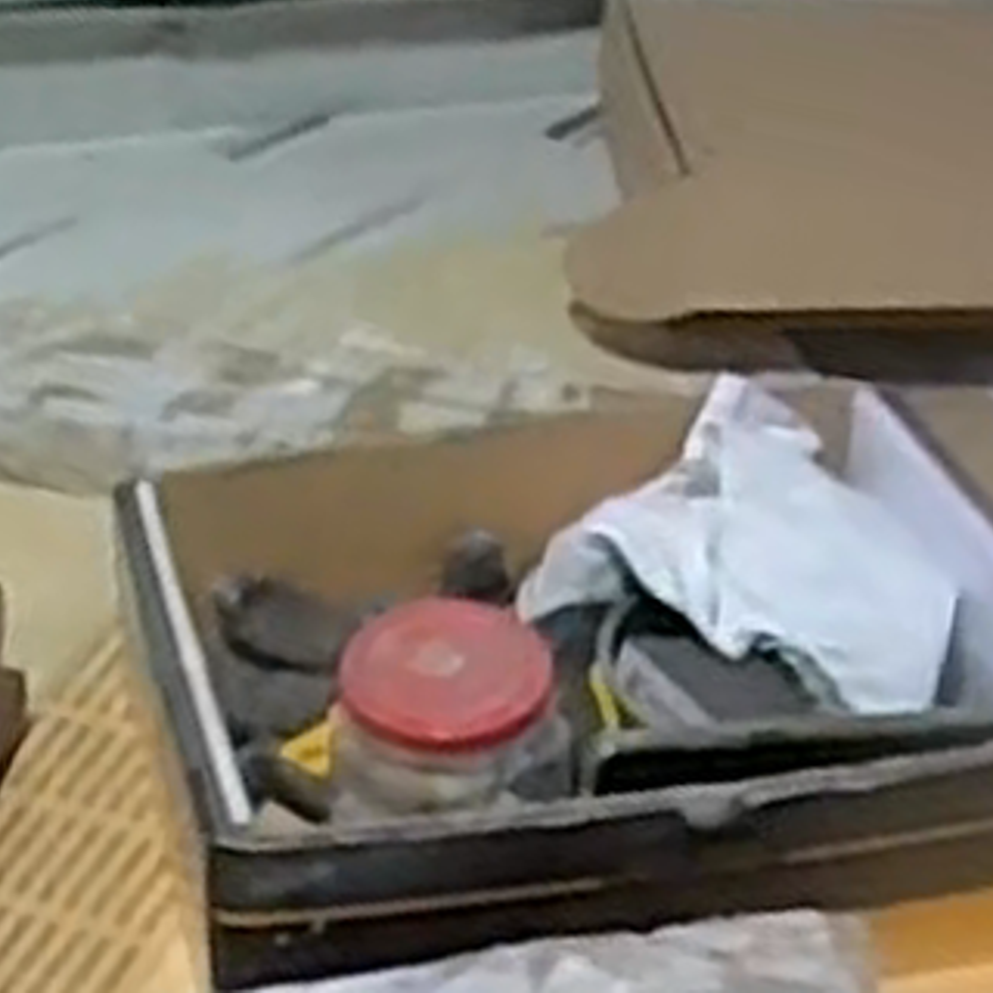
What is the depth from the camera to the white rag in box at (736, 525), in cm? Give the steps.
Edge pixels: (548, 541), (948, 655)
Physical size across the line of sight: about 15.2 cm
Apparent size = sqrt((948 - 548)^2 + (655 - 541)^2) = 416 px
Focal length: about 2380 px
Depth = focal length * physical size / apparent size = 2380 * 15.2 / 416 = 87.0 cm
